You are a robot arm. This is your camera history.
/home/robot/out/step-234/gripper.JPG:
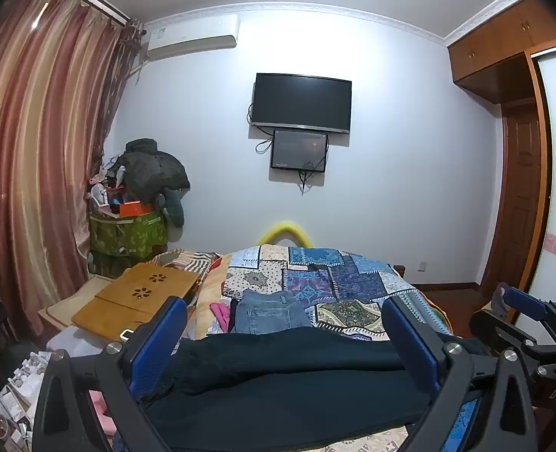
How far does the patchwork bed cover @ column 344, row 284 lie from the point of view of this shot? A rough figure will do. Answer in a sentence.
It's roughly 0.9 m from the lens.

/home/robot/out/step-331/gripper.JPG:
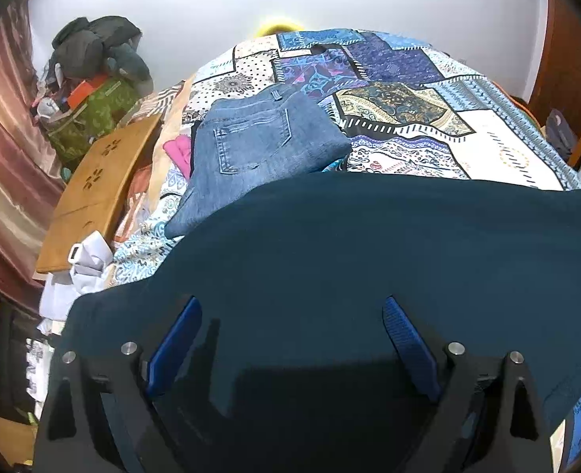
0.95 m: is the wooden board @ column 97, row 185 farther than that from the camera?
No

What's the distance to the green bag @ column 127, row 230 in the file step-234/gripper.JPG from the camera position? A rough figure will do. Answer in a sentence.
I'd say 1.4 m.

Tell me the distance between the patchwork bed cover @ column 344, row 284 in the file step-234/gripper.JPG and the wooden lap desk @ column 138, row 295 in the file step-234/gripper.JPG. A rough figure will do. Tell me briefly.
Close to 0.8 m.

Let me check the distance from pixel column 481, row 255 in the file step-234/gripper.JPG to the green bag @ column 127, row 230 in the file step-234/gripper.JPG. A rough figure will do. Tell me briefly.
3.3 m or so.

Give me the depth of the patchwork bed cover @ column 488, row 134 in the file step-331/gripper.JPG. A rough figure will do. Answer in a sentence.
That's 0.3 m.

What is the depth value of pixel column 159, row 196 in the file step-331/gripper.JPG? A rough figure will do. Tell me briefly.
0.4 m from the camera.

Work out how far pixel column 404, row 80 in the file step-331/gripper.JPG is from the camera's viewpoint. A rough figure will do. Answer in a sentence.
It's about 0.4 m away.

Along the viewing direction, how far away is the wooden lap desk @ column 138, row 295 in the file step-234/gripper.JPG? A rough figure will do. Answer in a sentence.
It's 0.7 m away.

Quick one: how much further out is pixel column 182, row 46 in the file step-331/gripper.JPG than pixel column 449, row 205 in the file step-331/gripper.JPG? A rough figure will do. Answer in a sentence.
That's about 0.9 m.

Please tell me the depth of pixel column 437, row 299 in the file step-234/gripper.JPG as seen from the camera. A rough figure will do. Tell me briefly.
Around 1.7 m.

